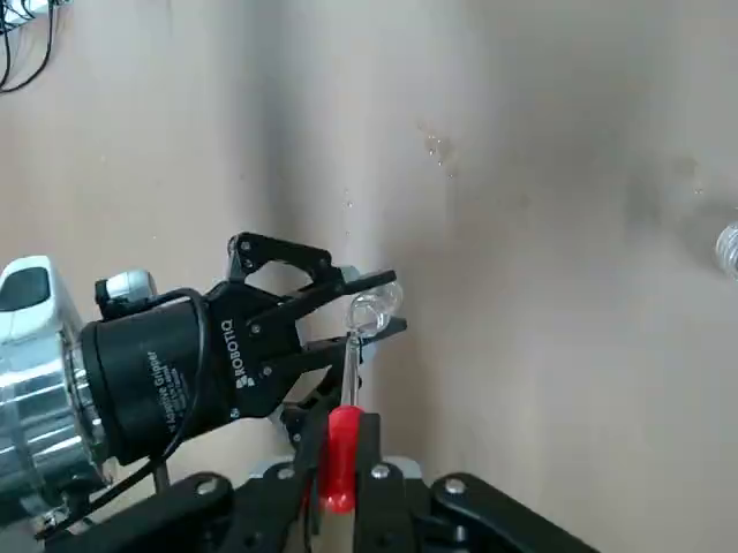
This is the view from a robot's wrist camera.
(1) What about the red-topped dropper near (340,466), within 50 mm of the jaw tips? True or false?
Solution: True
